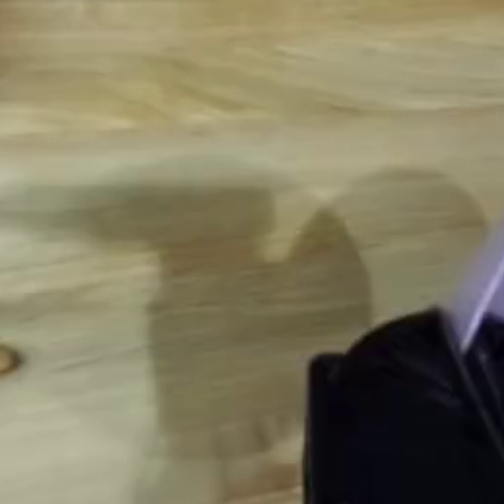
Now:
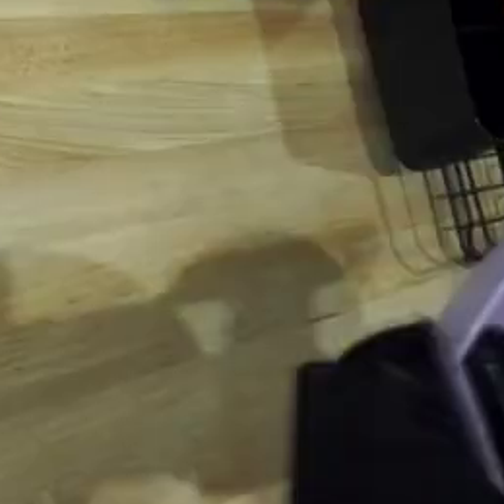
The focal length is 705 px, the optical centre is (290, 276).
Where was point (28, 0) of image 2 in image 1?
out of view
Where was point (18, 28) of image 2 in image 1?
out of view
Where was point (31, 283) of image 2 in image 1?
[284, 225]
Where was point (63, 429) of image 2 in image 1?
[296, 362]
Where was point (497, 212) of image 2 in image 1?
out of view
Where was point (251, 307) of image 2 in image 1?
hidden
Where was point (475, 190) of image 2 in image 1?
out of view
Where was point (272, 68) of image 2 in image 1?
out of view
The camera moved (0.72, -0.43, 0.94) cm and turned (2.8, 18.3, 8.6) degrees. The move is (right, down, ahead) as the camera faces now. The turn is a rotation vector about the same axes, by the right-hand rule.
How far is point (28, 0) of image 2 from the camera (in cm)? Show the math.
Match in image 1: out of view, so can't triangulate
Estimated depth ≈ 43.2 cm
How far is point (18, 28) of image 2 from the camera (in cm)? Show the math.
Match in image 1: out of view, so can't triangulate
Estimated depth ≈ 42.6 cm
